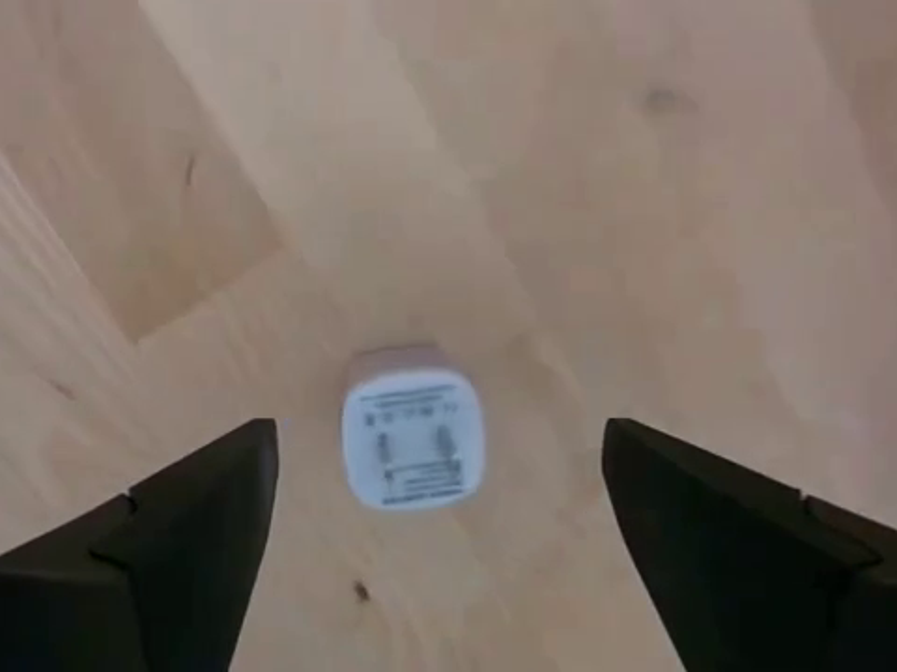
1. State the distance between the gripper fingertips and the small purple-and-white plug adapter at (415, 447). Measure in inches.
0.6 inches
